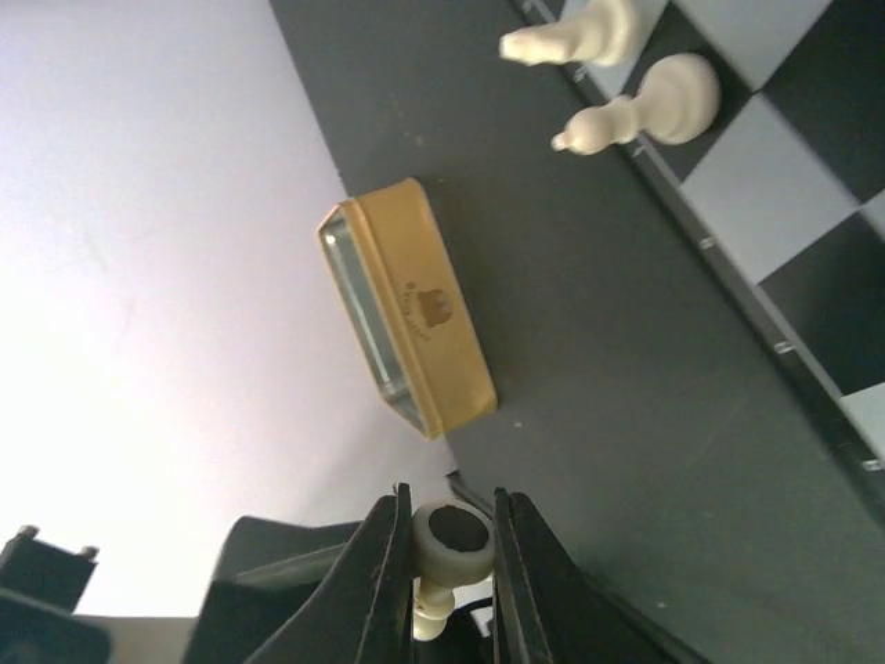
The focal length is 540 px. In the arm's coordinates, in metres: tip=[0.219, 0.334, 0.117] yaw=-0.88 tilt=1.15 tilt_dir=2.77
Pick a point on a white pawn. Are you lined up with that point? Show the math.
White pawn: at (674, 107)
Where the gripper would land, going straight down: (452, 522)
Gap right in the picture ≈ -0.050 m, ignoring height (the point only appears right of the landing spot because of the viewpoint)
Gap up in the picture ≈ 0.031 m
Picture right, in the arm's axes = (cos(yaw), sin(yaw)) = (cos(-0.88), sin(-0.88)) = (0.637, -0.771)
Picture up, in the arm's axes = (-sin(yaw), cos(yaw)) = (0.771, 0.637)
Move = gap right · picture right + gap up · picture up = -0.050 · (0.637, -0.771) + 0.031 · (0.771, 0.637) = (-0.008, 0.058) m
New position = tip + move = (0.219, 0.334) + (-0.008, 0.058) = (0.211, 0.392) m
Length of the move = √((-0.008)² + 0.058²) = 0.059 m
Lined up (within 0.02 m)? 0.059 ≥ 0.02, so no
